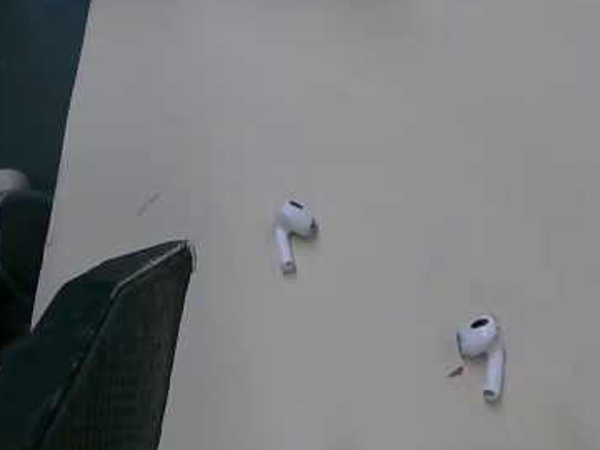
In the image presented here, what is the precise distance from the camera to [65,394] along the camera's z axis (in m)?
0.06

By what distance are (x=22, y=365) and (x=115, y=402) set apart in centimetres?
1.1

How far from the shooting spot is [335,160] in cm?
30.3

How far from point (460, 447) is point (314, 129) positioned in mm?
160

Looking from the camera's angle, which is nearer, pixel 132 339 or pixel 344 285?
pixel 132 339

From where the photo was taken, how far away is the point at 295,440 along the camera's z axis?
0.23m

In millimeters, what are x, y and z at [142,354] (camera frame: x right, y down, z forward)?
(-19, 16, 83)

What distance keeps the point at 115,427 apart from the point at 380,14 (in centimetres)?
32.6

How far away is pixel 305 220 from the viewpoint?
0.28 metres

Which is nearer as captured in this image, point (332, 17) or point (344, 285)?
point (344, 285)

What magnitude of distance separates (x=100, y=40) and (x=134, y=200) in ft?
0.37

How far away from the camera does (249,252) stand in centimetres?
27.9

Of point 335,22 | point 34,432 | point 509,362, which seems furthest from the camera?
point 335,22

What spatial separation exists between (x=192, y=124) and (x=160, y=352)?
24.2cm

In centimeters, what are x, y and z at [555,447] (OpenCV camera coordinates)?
(9.0, 7.9, 22.4)

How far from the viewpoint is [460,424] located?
0.23 metres

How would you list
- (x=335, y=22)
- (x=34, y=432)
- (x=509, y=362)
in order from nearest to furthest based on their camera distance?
1. (x=34, y=432)
2. (x=509, y=362)
3. (x=335, y=22)

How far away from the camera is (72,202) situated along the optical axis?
299 millimetres

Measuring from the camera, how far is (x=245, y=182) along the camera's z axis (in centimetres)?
29.9

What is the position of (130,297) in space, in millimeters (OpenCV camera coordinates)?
(-20, 9, 81)

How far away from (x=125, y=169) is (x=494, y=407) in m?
0.19

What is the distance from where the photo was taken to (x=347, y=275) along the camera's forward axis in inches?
10.60
